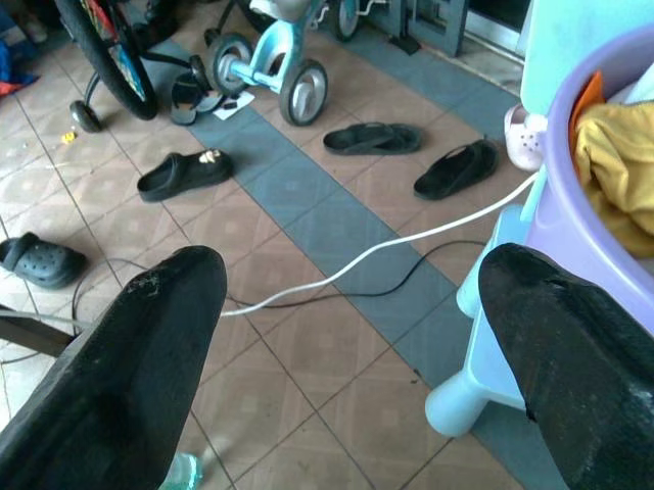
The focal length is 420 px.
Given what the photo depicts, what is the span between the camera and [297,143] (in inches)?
47.00

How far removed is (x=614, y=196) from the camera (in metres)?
0.29

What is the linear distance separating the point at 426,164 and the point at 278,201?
0.40 meters

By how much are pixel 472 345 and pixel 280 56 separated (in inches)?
40.25

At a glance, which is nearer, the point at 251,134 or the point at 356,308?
the point at 356,308

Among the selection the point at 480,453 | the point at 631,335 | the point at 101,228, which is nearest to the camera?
the point at 631,335

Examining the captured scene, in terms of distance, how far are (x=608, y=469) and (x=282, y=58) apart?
132.9 centimetres

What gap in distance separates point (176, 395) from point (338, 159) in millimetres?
1093

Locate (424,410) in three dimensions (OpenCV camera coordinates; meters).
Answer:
(0.188, 0.330, 0.803)

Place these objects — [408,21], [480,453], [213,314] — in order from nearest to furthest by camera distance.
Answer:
[213,314]
[480,453]
[408,21]

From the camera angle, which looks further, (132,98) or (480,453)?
(132,98)

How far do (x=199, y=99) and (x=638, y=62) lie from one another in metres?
1.20

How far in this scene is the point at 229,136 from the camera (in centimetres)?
124.9

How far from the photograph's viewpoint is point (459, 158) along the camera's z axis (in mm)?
1045

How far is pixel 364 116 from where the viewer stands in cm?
120.7

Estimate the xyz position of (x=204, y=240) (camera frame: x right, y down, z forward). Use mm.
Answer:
(-315, -1, 1071)

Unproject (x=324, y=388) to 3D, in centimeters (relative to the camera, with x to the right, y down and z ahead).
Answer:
(-0.6, 30.3, 85.3)

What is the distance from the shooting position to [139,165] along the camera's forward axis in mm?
1237

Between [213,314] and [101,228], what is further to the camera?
[101,228]

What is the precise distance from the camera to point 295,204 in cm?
108.3

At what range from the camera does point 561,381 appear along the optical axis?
0.07 m

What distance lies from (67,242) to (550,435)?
1.29 meters

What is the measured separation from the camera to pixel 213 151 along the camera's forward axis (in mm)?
1128
